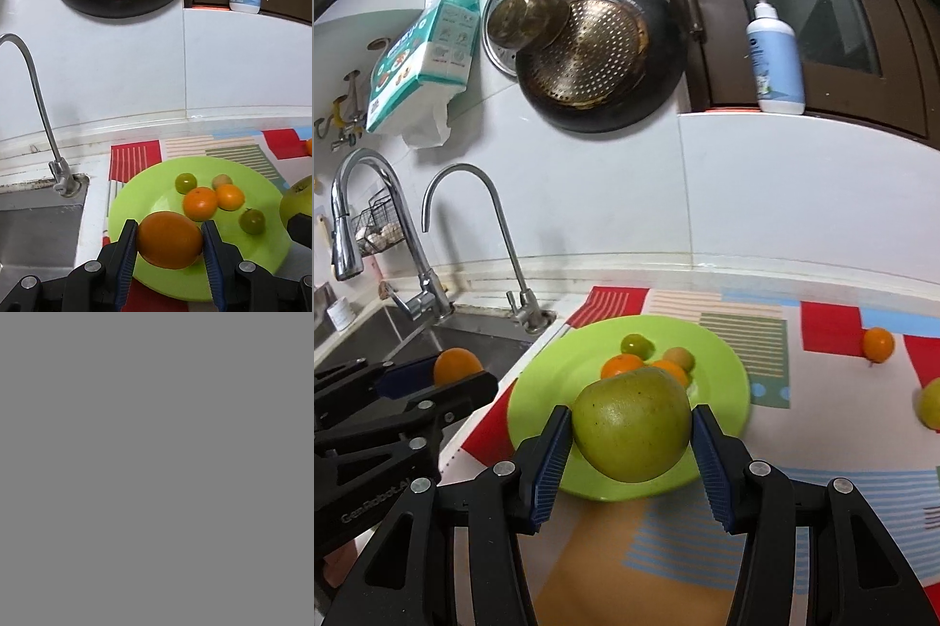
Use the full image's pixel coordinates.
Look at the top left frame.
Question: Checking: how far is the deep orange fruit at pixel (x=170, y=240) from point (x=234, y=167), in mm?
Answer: Approx. 241 mm.

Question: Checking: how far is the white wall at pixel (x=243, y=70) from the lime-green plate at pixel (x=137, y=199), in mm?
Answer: Approx. 300 mm.

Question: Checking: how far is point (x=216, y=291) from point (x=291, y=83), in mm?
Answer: Approx. 457 mm.

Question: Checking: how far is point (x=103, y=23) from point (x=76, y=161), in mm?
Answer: Approx. 255 mm.

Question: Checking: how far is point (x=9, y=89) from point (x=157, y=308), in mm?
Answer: Approx. 427 mm.

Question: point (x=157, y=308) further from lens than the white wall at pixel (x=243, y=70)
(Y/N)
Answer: N.

